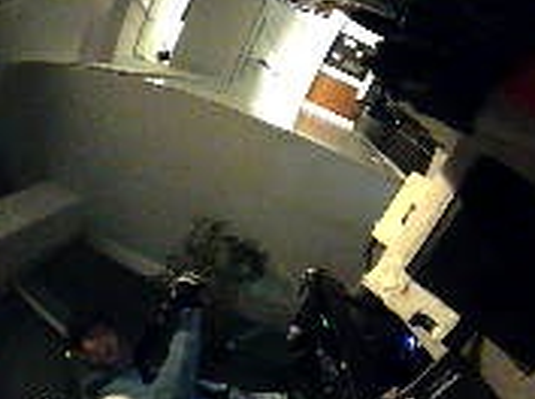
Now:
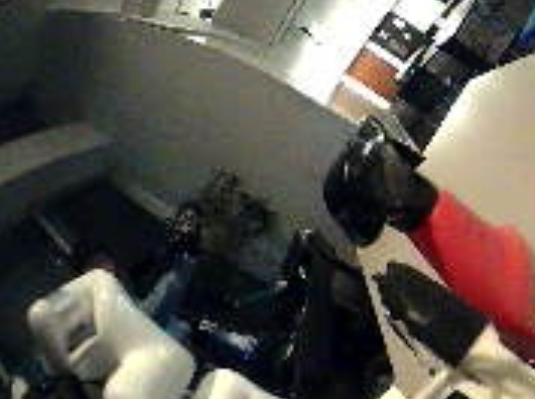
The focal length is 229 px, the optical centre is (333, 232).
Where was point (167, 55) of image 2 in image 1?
[132, 102]
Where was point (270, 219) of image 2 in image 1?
[262, 261]
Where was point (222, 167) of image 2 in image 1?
[202, 213]
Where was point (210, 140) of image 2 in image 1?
[185, 187]
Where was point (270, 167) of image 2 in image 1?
[253, 206]
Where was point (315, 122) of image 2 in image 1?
[288, 153]
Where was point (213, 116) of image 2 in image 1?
[185, 161]
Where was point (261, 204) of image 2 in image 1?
[249, 246]
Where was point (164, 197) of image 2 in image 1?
[145, 252]
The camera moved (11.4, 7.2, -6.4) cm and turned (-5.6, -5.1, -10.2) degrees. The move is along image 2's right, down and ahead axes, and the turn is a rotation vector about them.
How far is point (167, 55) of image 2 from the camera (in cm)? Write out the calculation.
In image 1: (132, 102)
Lens distortion: too large to triangulate
Estimated depth ≈ 143.8 cm
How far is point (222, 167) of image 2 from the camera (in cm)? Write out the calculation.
In image 1: (202, 213)
Lens distortion: too large to triangulate
Estimated depth ≈ 197.5 cm
